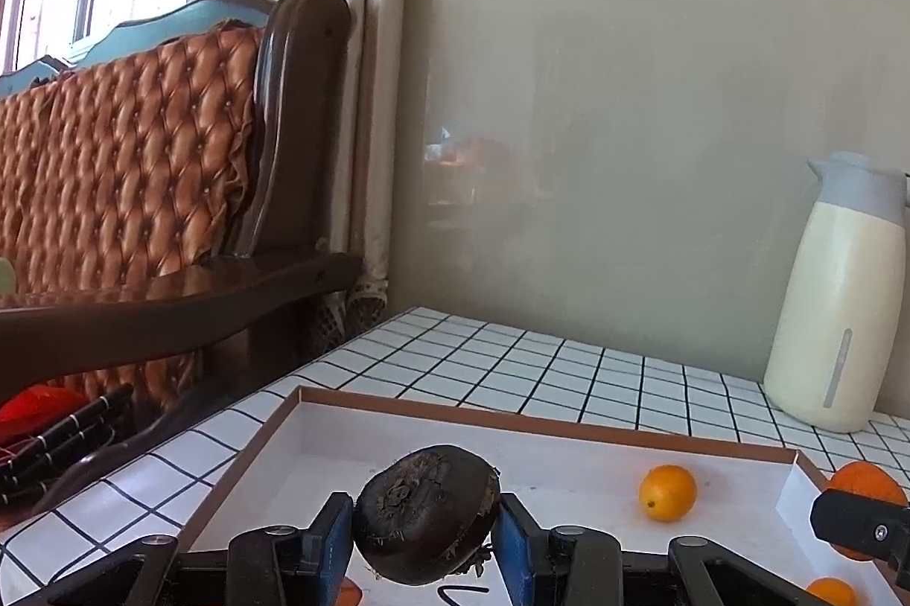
the dark wrinkled fruit at (426, 514)_width (centimetres) ... 4
the dark wrinkled fruit at (426, 514) depth from viewpoint (centimetres) ... 13
sensor-to-small orange fruit at (670, 488) distance (centimetres) ... 29
range to the cream thermos jug at (835, 333) (centimetres) ... 42
dist the cream thermos jug at (835, 333) to the tray at (327, 441) (centimetres) ... 46
